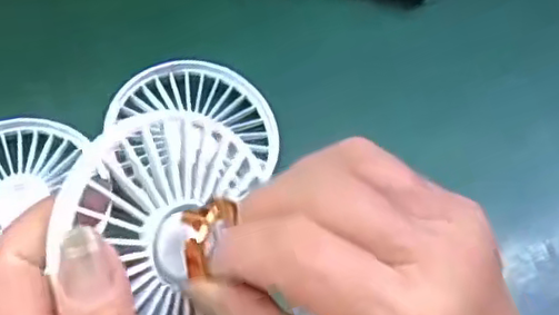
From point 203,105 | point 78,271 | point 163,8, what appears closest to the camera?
point 78,271

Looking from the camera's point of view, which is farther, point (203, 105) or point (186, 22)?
point (186, 22)

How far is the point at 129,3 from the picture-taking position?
0.431 m

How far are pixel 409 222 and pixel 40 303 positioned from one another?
108 millimetres

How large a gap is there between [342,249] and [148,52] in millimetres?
270

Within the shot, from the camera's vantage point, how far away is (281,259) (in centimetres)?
19.7

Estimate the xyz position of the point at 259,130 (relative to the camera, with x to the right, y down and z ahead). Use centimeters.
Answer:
(-1.1, -1.4, 38.2)

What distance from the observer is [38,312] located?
0.655 ft

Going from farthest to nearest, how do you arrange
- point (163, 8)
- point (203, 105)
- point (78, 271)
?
point (163, 8)
point (203, 105)
point (78, 271)

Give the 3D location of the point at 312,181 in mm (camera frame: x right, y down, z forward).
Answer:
(9, 7, 207)

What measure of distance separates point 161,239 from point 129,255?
1.3 centimetres

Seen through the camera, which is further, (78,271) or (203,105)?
(203,105)

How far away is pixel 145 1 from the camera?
1.418ft

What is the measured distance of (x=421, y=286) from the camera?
7.76 inches

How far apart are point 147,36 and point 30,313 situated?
264mm

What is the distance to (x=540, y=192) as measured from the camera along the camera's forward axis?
0.387 m

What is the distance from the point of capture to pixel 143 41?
432 millimetres

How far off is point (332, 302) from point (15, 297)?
90 mm

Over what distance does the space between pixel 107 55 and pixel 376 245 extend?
0.274m

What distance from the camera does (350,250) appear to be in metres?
0.198

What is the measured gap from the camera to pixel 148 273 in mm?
226

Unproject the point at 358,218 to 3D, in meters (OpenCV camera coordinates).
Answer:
(0.022, 0.017, 0.203)
